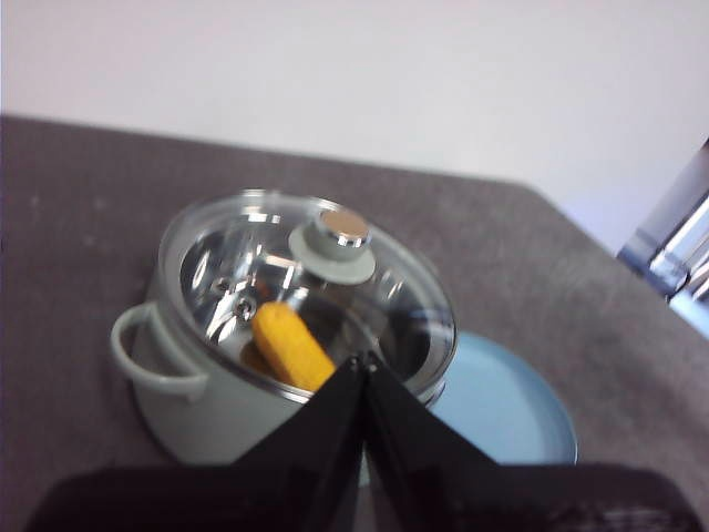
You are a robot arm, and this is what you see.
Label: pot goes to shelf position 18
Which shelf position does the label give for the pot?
position 18
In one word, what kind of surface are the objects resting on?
table
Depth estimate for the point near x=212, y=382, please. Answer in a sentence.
The point near x=212, y=382 sits about 0.309m away.
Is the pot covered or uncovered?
covered with its lid
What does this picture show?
A pale pot with a clear lid and a yellow item inside sits next to a blue plate, with a dark gripper in the foreground.
